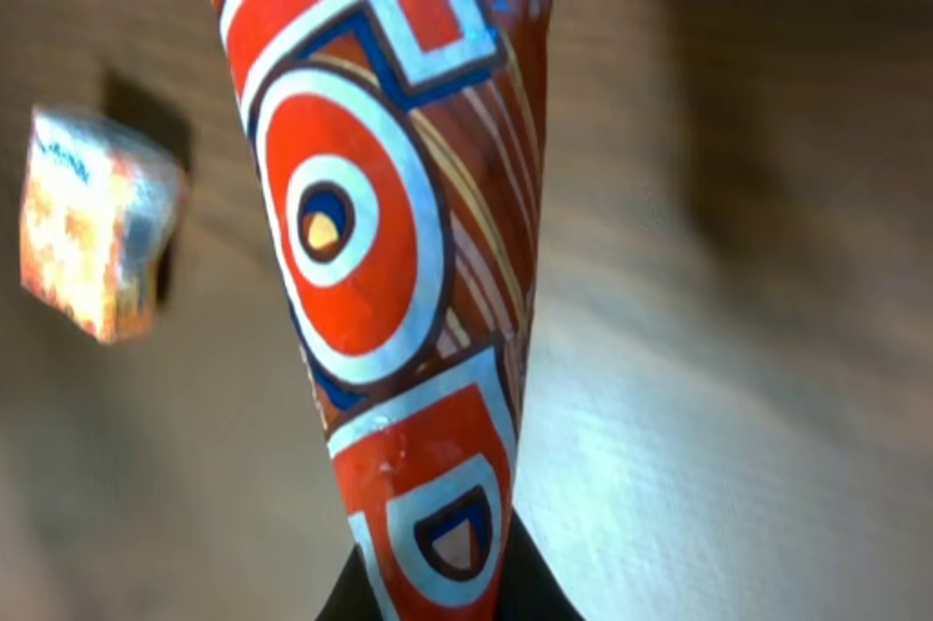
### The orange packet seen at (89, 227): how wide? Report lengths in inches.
2.3 in

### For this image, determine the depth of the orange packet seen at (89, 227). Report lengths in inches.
8.5 in

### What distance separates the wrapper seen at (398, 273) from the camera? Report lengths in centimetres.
5.7 cm

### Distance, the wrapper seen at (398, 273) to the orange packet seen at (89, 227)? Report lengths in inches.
8.0 in

